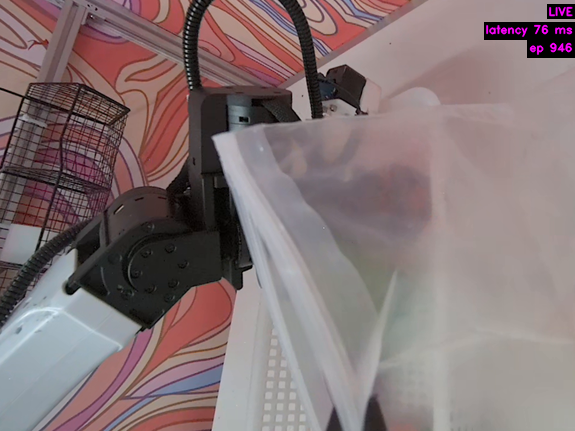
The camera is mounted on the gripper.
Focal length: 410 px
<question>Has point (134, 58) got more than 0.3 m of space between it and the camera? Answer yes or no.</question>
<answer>Yes</answer>
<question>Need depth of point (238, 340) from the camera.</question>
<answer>0.766 m</answer>
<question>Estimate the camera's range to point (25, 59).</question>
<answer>0.728 m</answer>
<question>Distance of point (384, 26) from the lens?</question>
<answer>0.624 m</answer>
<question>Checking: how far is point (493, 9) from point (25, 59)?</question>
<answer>0.720 m</answer>
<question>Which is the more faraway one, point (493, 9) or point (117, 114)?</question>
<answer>Point (117, 114)</answer>
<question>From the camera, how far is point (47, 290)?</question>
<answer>0.280 m</answer>
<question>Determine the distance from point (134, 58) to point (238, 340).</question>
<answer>0.529 m</answer>
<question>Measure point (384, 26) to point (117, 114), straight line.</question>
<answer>0.439 m</answer>
